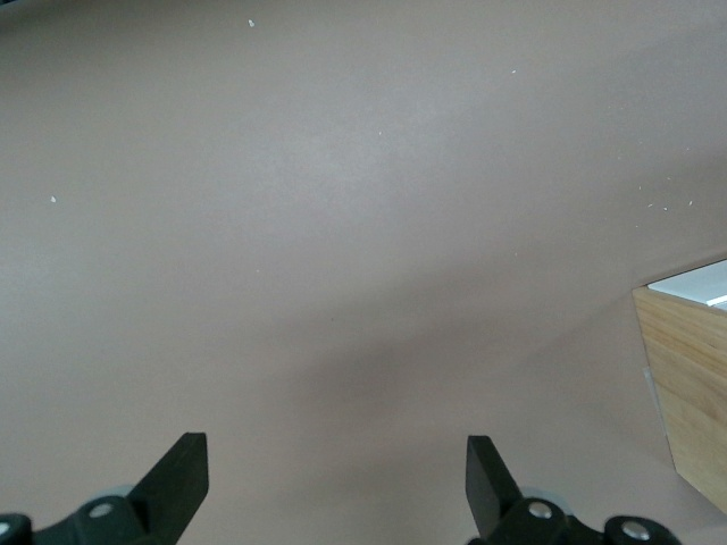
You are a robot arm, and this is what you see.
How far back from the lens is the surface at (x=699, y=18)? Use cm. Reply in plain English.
It's about 48.5 centimeters away.
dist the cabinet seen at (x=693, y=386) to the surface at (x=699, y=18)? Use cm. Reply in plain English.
I get 40.5 centimeters.
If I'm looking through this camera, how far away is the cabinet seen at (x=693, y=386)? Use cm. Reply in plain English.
Looks like 47.2 centimeters.
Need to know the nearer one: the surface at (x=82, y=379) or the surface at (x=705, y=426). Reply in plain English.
That would be the surface at (x=705, y=426).
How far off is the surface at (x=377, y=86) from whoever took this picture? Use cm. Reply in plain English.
I'd estimate 50.4 centimeters.
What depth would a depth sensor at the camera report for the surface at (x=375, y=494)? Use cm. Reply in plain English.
It's about 58.1 centimeters away.
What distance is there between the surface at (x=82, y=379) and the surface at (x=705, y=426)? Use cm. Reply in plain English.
About 74.3 centimeters.
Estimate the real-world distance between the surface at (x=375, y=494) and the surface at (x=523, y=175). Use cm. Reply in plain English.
That's roughly 44.7 centimeters.
